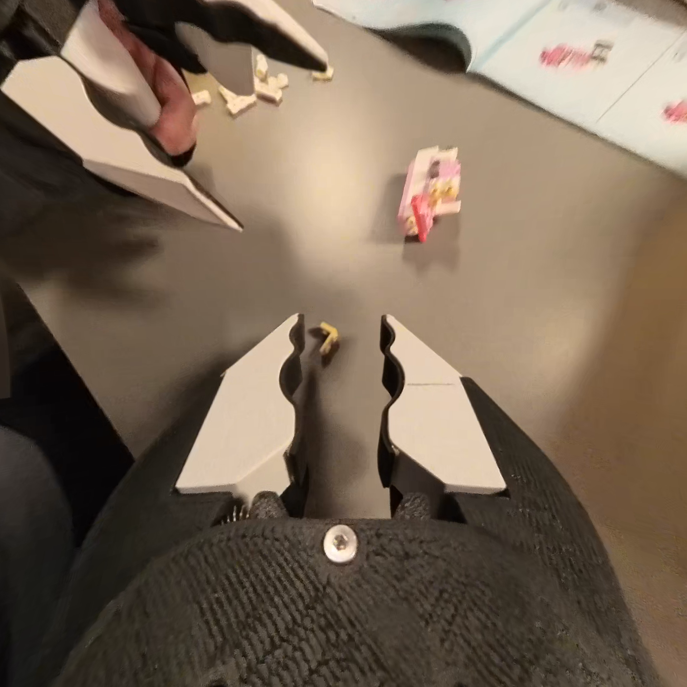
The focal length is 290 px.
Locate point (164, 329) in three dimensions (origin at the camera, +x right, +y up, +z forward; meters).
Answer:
(-0.116, 0.009, 0.187)

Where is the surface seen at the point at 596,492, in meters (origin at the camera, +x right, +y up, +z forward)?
(0.121, -0.071, 0.137)

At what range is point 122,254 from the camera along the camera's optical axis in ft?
0.683

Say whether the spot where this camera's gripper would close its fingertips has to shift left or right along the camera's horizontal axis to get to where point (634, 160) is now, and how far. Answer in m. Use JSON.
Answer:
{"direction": "right", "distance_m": 0.192}

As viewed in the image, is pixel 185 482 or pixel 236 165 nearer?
pixel 185 482

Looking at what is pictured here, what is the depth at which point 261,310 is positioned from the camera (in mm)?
184

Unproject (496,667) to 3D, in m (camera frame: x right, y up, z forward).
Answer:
(0.020, -0.043, 0.038)

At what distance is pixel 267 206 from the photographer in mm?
209

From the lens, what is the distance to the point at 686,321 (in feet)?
0.513

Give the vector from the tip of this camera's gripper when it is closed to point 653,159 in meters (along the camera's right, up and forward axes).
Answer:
(0.202, 0.106, 0.034)

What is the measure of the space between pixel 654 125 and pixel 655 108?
0.016 m

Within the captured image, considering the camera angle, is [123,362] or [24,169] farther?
[24,169]

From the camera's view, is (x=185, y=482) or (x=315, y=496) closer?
(x=185, y=482)

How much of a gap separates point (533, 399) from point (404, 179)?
16.5 cm

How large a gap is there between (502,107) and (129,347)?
1.027ft

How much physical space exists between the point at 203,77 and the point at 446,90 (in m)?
0.213

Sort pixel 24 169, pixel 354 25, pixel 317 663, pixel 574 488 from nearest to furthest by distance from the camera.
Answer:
pixel 317 663 → pixel 574 488 → pixel 24 169 → pixel 354 25

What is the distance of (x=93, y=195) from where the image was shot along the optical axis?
0.756 ft

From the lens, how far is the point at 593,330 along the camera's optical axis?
0.160 metres

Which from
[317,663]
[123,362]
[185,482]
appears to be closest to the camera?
[317,663]

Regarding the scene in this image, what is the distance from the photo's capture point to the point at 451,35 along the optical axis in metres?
0.217

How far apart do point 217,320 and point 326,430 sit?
99 millimetres

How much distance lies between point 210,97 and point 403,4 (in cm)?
19.2

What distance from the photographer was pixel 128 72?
0.139 meters

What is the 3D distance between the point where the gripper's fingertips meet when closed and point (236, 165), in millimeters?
165

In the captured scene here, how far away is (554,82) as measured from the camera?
0.702ft

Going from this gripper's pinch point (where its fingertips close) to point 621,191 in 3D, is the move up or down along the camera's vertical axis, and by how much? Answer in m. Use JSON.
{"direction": "up", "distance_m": 0.083}
